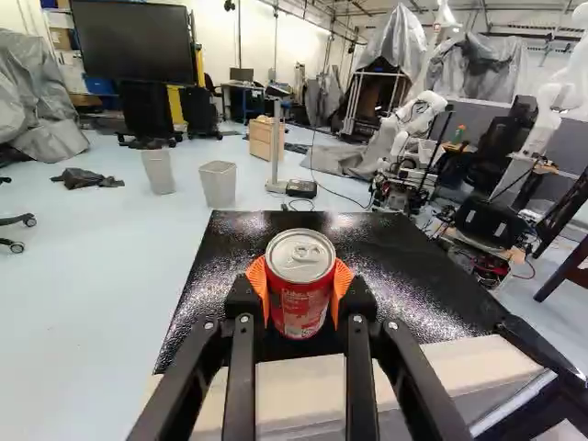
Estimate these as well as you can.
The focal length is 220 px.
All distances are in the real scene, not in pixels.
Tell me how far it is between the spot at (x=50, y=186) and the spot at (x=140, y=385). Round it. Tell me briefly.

~8 feet

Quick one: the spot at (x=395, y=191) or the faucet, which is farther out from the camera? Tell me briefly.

I don't see the faucet anywhere in the frame.

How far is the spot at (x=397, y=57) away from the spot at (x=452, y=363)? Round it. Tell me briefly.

I'd say 18 feet.

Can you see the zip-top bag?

No.

